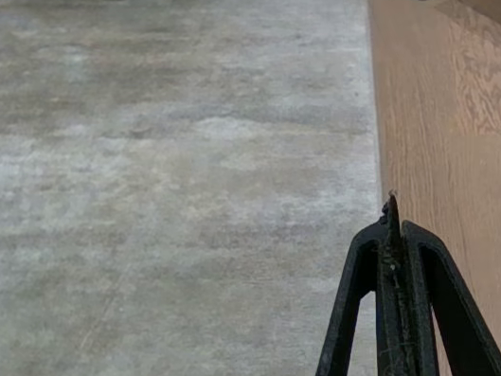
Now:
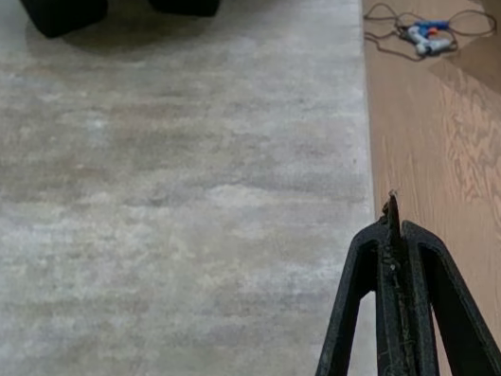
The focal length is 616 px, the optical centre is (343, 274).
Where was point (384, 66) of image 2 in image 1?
[388, 5]
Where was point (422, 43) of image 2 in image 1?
out of view
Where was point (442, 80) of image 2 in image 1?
[450, 17]
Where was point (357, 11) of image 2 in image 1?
out of view
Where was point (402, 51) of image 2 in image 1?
out of view
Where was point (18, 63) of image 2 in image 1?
out of view
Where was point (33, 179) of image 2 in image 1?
[3, 112]
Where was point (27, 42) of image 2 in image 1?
out of view
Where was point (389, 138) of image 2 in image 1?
[394, 73]
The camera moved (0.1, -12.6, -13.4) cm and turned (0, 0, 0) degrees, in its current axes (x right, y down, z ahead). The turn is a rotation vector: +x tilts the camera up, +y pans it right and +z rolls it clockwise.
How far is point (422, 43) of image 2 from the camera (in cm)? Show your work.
Same point in image 1: out of view, so can't triangulate
Depth ≈ 186.8 cm
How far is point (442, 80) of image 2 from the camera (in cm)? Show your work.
Same point in image 1: (450, 17)
Lens distortion: small
With the camera's turn undone = (450, 17) rotated by (0, 0, 0) degrees = (450, 17)
Parallax in y = 17 - 80 = -63 px
Pixels from centre = 17 - 274 = -257 px
Depth = (focal length * move down - pixels from centre * move ahead) / parallax = (616 * (-12.6) - (-257) * (-13.4)) / (-63) = (-7761.6 - 3443.8) / (-63) = -11205.4 / (-63) = 177.9 cm
